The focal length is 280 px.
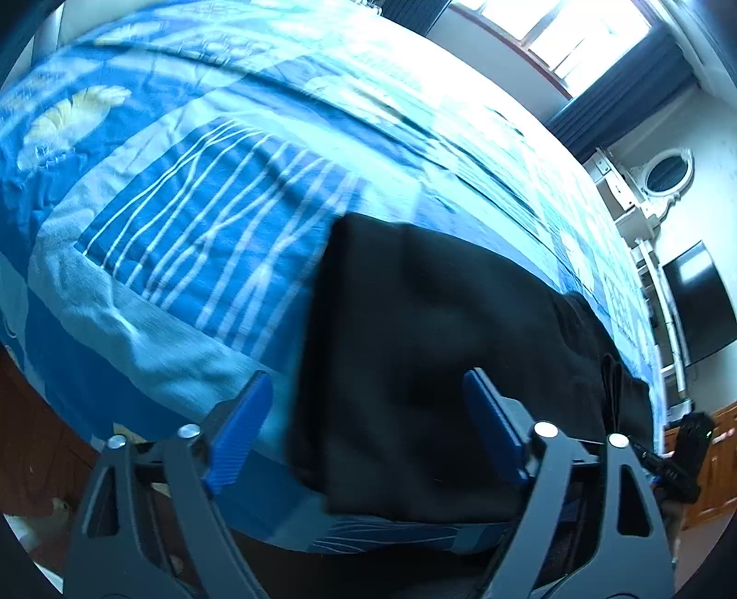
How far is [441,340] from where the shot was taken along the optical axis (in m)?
0.14

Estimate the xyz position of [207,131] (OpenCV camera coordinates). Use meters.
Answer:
(-0.121, -0.125, 0.161)

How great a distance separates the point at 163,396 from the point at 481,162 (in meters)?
0.41

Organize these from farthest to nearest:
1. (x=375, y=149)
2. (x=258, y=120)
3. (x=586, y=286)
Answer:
(x=586, y=286), (x=375, y=149), (x=258, y=120)

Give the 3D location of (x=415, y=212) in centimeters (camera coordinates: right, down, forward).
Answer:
(3.7, -6.7, 21.6)

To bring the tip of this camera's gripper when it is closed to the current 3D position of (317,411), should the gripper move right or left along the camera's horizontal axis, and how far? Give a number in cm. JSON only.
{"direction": "left", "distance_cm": 2.2}

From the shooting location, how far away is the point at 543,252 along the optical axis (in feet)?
1.01

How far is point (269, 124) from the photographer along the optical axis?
0.19 m

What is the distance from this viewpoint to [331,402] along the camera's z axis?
0.370 ft

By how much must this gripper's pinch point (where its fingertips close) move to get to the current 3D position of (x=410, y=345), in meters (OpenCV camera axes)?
(0.020, -0.012, 0.003)

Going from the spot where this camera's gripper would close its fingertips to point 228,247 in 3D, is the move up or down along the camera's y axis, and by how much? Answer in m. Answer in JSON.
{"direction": "up", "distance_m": 0.062}

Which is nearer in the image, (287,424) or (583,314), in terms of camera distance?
(287,424)

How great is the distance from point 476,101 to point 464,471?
772mm

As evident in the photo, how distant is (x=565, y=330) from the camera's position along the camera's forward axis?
21.2 centimetres

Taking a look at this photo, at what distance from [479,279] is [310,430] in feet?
0.41

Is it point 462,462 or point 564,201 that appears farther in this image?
point 564,201

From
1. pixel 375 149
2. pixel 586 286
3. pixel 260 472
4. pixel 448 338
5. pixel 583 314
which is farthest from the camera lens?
pixel 586 286

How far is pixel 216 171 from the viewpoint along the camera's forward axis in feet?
0.50

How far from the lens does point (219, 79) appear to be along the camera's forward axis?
0.20 meters

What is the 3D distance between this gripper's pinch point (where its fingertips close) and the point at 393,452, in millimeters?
40

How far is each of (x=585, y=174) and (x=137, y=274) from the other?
1774 millimetres

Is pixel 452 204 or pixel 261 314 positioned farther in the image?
pixel 452 204

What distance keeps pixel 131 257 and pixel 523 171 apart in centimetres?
56.8

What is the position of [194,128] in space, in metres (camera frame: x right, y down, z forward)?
(-0.132, -0.128, 0.156)

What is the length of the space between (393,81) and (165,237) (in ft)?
1.40

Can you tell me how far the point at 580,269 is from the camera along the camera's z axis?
36.6cm

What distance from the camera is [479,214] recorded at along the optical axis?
264 mm
